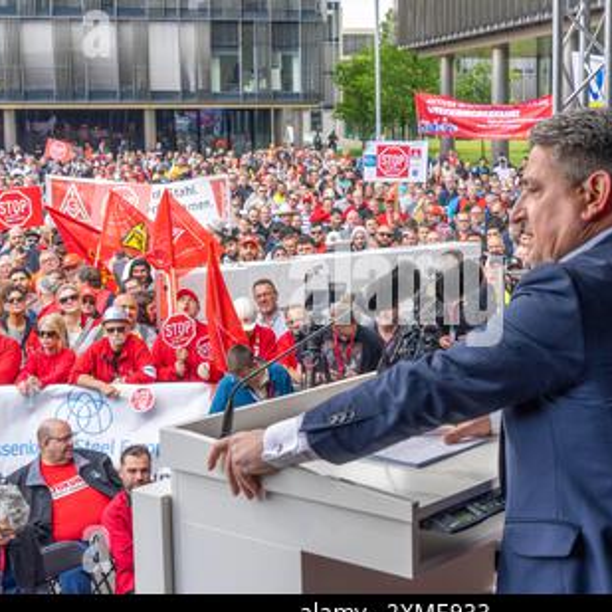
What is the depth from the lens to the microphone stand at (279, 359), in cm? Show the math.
Edge pixels: (219, 434), (339, 317)
Actual span across the line of sight ≈ 31.4 cm
Apparent span = √((339 - 219)² + (434 - 317)²) = 168 px
Focal length ≈ 1220 px
Distance from the camera = focal length × actual span / apparent span = 1220 × 31.4 / 168 = 228.0 cm
